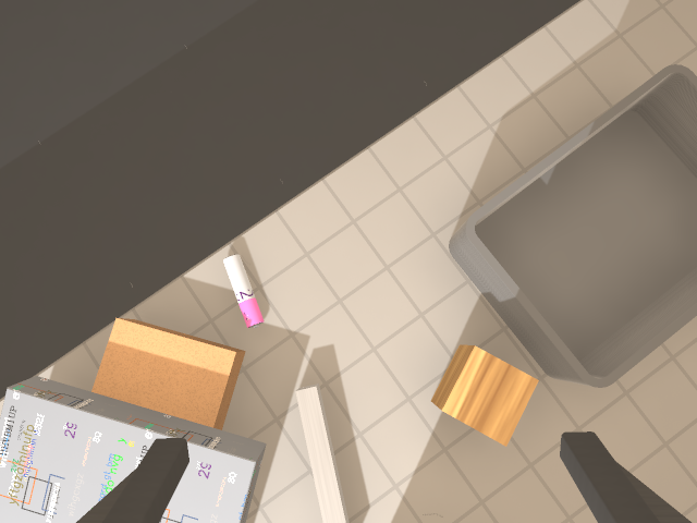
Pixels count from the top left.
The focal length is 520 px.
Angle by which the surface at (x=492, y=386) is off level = 0°
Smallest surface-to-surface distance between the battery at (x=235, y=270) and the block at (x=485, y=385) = 10.9 cm
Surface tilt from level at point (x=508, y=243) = 0°
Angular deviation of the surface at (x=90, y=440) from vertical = 79°
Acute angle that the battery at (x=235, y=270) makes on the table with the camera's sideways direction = 68°
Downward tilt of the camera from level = 82°
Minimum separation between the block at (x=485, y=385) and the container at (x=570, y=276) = 1.5 cm
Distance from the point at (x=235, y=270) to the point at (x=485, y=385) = 15.5 cm
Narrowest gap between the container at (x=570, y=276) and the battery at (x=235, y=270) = 12.0 cm
